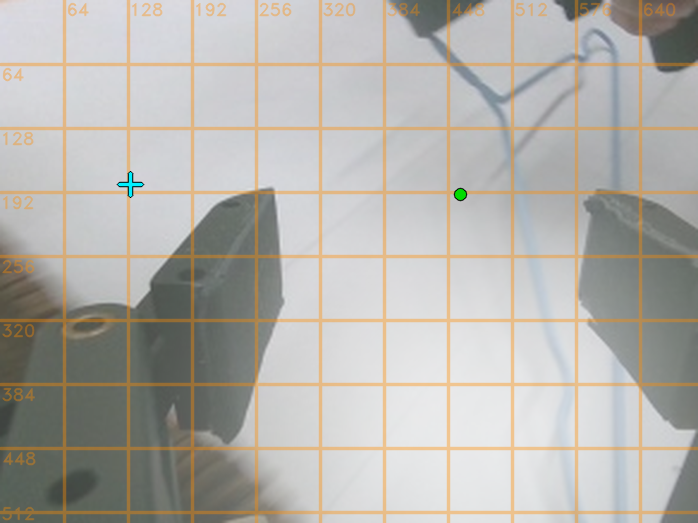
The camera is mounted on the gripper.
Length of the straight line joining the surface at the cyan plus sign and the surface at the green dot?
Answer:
18.2 cm
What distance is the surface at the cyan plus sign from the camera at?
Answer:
29.0 cm
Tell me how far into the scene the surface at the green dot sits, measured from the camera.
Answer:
30.4 cm
